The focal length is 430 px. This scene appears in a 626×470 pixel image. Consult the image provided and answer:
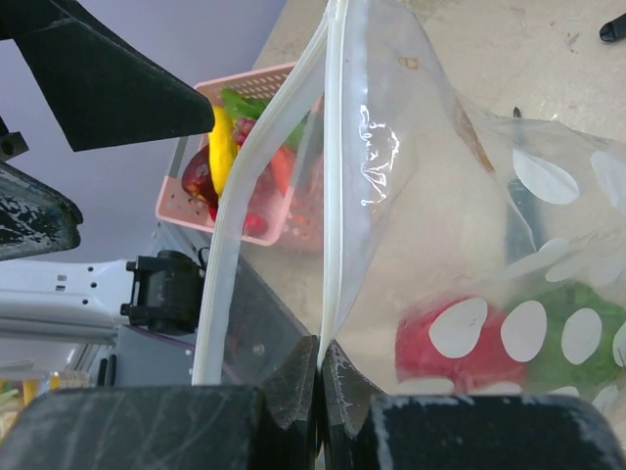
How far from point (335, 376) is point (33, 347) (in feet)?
2.827

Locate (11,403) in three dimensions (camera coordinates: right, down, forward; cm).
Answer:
(-55.5, 31.1, 78.4)

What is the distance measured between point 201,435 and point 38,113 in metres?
0.703

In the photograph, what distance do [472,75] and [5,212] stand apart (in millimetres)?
419

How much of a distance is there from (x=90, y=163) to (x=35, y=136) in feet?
0.261

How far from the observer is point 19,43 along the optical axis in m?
0.182

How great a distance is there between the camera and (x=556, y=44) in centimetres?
36.7

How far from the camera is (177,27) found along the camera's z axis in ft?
2.114

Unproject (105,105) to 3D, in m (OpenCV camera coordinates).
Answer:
(-0.091, -0.057, 0.189)

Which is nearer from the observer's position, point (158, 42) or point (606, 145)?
point (606, 145)

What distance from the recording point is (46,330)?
2.324 ft

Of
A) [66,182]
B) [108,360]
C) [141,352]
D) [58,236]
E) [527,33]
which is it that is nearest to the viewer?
[58,236]

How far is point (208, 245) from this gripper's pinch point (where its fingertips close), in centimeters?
53.6

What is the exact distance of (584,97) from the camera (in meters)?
0.340

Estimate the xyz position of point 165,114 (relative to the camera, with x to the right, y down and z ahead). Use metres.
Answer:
(-0.064, -0.053, 0.187)

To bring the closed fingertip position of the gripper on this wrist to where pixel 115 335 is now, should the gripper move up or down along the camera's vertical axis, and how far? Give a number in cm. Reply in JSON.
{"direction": "down", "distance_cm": 15.1}

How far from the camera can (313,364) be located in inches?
4.24

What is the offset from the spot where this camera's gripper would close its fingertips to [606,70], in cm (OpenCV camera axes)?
(23.5, -17.0, 18.7)

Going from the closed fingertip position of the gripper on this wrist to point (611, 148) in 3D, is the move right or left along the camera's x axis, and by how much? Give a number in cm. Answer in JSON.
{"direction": "right", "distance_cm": 21.8}

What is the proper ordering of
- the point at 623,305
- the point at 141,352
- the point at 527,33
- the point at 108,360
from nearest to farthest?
the point at 623,305 < the point at 527,33 < the point at 141,352 < the point at 108,360

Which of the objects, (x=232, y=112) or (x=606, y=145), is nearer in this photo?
(x=606, y=145)

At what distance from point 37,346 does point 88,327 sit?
0.101m

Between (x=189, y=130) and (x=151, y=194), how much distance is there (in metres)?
0.604

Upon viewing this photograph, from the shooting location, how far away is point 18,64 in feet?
1.840

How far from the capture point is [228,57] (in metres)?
0.707

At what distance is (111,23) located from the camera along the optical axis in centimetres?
59.5

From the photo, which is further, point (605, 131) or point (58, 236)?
point (605, 131)
